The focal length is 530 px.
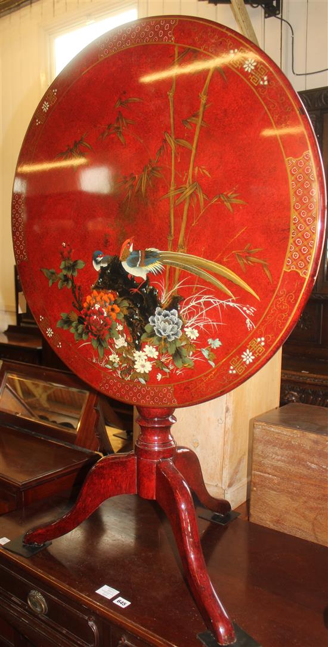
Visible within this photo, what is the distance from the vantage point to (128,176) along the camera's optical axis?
996 mm

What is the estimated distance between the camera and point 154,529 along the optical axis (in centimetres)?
129

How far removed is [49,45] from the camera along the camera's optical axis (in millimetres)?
4129

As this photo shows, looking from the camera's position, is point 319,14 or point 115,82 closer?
point 115,82

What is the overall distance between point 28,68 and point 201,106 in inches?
155

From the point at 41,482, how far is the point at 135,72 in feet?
3.34

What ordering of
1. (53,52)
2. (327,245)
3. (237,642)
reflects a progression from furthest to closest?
(53,52) > (327,245) > (237,642)

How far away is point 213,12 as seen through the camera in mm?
3084

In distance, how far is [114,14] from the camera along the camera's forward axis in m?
3.71

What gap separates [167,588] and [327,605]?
0.30 meters

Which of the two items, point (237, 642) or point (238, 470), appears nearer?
point (237, 642)

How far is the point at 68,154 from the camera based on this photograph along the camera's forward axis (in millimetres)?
1071

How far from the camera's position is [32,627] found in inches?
44.6

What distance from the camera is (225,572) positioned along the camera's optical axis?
3.59 ft

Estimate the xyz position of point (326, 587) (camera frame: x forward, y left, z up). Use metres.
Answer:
(1.04, -0.32, -0.52)

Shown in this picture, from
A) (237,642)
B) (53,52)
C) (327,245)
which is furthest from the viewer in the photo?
(53,52)

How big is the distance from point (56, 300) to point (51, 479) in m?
0.57

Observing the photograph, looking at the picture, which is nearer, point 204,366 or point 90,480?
point 204,366

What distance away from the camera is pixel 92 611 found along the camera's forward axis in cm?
100

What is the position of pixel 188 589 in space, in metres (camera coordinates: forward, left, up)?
(1.04, -0.05, -0.52)

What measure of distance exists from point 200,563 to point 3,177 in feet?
13.6

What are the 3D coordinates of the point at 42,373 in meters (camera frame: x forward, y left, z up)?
(1.70, 0.39, -0.16)

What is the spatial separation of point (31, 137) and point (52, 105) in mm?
84
